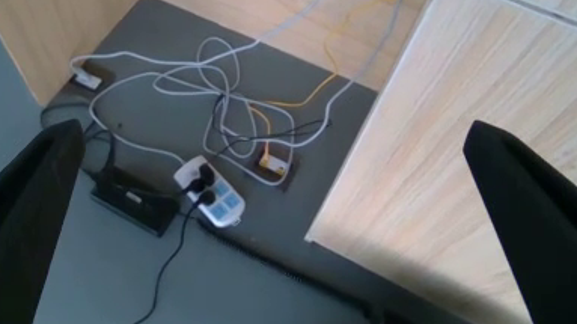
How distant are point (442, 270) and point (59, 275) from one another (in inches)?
28.88

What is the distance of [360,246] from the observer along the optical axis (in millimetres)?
961

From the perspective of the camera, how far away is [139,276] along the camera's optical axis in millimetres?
1011

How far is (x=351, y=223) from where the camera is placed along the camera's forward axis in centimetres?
90.6

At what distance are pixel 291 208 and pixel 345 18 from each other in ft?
1.41

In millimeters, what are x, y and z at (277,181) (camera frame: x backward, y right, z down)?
(-1130, -24, 43)

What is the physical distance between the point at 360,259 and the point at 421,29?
0.60 metres

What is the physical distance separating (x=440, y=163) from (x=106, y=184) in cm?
70.6

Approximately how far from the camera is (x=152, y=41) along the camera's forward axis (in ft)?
4.08

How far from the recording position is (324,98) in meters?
1.24

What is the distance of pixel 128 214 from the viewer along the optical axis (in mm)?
1037

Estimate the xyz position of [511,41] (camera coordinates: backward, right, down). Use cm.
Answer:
(-48.1, 20.3, -11.1)

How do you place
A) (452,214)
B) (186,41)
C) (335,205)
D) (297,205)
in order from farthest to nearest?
1. (186,41)
2. (297,205)
3. (335,205)
4. (452,214)

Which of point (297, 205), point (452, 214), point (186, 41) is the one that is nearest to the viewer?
point (452, 214)

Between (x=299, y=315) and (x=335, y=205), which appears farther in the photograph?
(x=299, y=315)

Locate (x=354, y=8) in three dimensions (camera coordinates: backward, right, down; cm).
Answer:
(-108.2, 13.9, -32.6)

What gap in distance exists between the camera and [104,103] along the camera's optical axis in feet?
3.79

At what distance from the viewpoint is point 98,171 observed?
108.4 cm

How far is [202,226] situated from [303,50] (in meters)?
0.50

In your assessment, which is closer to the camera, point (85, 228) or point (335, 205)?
point (335, 205)

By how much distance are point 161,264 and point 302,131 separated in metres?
0.44

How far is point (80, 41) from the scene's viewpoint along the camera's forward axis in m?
1.16

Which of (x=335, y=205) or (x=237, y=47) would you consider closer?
(x=335, y=205)
